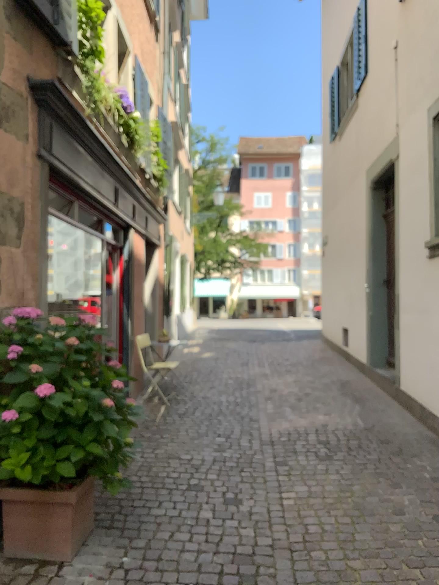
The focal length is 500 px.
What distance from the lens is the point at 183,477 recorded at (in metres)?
3.71

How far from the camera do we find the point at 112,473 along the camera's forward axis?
2703 millimetres

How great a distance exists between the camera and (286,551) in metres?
2.76

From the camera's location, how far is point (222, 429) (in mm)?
4922

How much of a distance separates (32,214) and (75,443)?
1.36 metres

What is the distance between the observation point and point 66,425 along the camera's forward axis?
8.42 ft

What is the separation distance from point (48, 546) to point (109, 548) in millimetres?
333

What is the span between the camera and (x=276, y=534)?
9.61 feet

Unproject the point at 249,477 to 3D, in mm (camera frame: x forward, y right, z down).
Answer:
(3752, 218, 1416)

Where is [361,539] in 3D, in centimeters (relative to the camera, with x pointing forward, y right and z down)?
(285, 81, 143)

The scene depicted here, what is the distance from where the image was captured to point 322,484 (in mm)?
3596

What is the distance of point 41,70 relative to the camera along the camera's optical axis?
3.31 metres

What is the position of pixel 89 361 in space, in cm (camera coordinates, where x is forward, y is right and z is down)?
(307, -81, 44)

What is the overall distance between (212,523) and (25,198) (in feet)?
7.45

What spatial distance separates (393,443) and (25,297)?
3355 mm

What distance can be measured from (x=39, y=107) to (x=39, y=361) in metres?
1.63

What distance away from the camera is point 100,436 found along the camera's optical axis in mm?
2676
